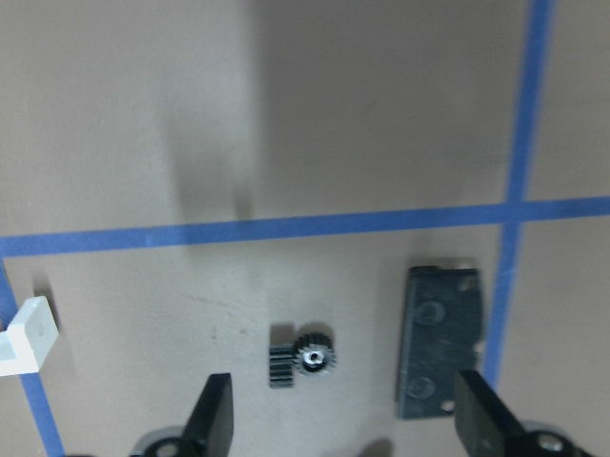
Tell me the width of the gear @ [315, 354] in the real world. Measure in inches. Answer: About 0.8 in.
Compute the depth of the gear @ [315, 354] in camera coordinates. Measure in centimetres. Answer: Its depth is about 22.8 cm.
